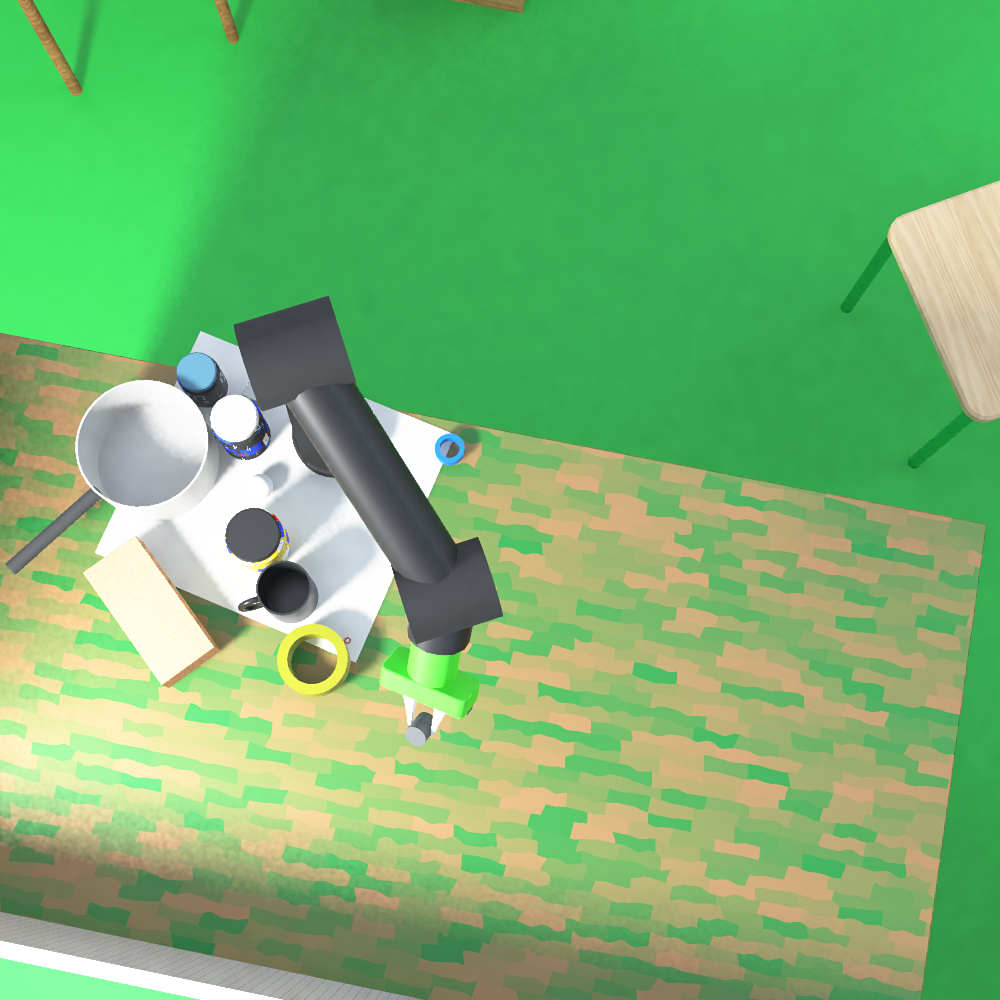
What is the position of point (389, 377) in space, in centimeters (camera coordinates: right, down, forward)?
(-24.5, -27.1, 345.5)

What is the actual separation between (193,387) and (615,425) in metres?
1.273

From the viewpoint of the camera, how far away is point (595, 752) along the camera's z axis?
7.801ft

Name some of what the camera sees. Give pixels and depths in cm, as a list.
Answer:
- pot [138,458]: 246.2 cm
- jar [201,379]: 239.0 cm

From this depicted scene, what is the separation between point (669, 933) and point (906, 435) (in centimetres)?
150.5

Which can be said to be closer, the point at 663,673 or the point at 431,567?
the point at 431,567

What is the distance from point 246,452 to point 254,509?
0.113 metres

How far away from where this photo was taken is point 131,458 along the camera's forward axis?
2462 mm

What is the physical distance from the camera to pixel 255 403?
2476 mm

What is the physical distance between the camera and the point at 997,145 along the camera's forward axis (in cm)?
357.3

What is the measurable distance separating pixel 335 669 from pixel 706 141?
1.780 meters

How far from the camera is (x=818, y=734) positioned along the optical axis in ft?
7.824

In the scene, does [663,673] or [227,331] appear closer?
[663,673]

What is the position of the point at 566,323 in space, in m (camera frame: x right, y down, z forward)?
(0.148, -0.394, 3.482)

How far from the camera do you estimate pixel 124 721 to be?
238.4cm

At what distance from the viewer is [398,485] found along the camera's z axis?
1.791 meters

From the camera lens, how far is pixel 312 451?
2.342 metres
